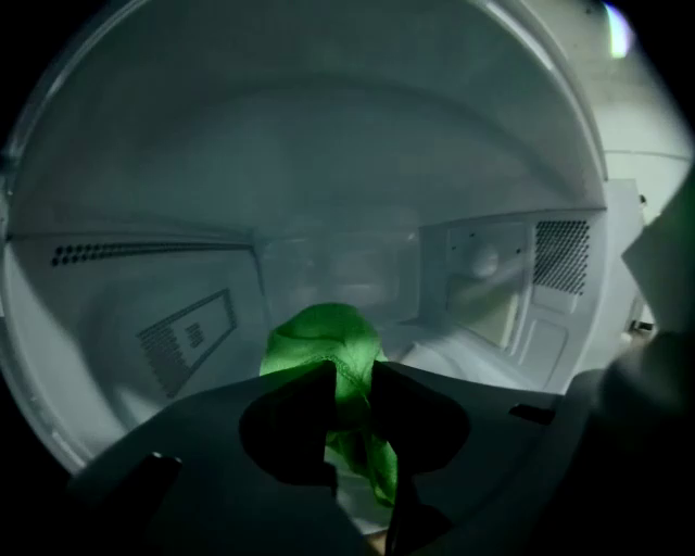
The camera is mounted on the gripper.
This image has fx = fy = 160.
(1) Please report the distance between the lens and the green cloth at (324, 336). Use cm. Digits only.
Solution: 9.8
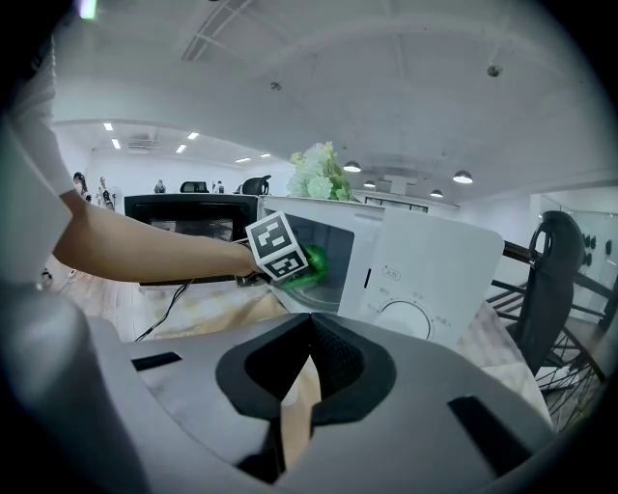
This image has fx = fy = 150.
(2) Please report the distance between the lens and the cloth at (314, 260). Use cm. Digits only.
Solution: 35.5
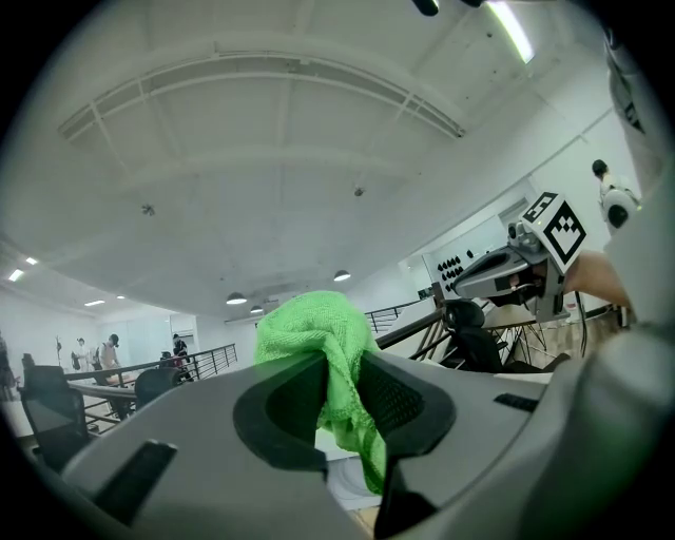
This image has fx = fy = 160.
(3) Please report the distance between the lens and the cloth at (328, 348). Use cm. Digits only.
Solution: 9.7
